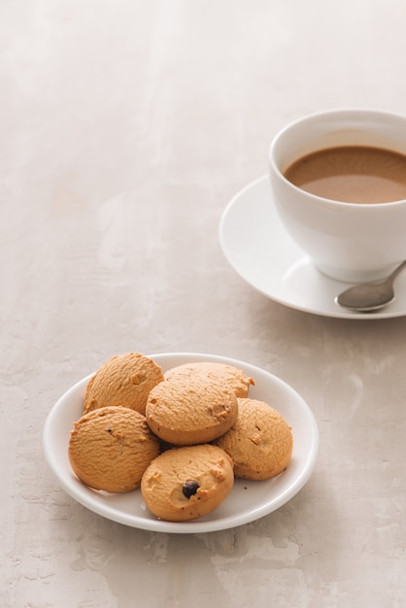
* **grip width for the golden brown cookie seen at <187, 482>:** 5.2 cm.
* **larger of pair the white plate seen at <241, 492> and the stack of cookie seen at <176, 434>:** The white plate.
